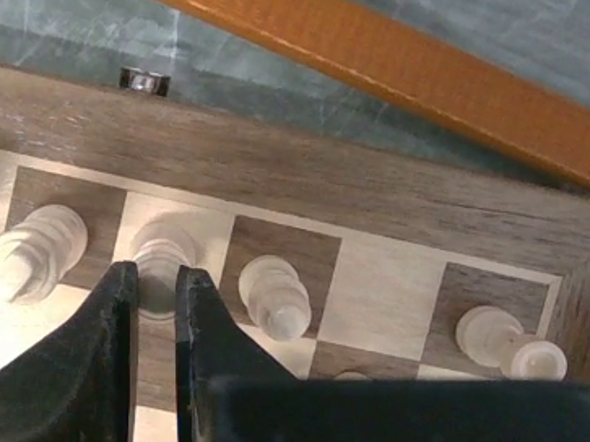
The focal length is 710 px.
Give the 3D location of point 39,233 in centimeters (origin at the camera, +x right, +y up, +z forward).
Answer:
(-5.6, -0.3, 14.9)

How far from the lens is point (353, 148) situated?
0.200m

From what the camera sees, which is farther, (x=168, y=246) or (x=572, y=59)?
(x=572, y=59)

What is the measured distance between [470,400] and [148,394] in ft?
0.575

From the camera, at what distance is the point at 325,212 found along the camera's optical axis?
201 millimetres

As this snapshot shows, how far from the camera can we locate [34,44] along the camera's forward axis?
204mm

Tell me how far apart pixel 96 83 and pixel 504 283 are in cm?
12.8

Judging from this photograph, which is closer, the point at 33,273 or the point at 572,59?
the point at 33,273

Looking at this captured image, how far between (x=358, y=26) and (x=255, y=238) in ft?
0.212

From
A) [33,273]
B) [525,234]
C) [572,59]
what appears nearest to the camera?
[33,273]

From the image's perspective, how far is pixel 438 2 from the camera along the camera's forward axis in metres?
0.222

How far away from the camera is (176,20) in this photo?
0.689 ft

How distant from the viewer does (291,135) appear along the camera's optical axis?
7.74 inches

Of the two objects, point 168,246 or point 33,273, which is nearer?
point 33,273

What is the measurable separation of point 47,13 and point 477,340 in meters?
0.156

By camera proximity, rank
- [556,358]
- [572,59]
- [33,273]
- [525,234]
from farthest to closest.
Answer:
[572,59] > [525,234] > [556,358] > [33,273]

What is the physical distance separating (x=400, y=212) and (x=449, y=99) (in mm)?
34

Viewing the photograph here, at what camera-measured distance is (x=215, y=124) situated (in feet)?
0.630

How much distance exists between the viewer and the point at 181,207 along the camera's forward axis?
0.636 ft

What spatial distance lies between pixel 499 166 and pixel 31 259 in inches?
5.97

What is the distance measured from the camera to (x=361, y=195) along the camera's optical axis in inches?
7.95

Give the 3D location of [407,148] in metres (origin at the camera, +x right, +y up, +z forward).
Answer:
(0.034, 0.023, 0.228)

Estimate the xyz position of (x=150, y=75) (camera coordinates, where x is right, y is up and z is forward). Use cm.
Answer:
(-4.1, 4.1, 19.3)
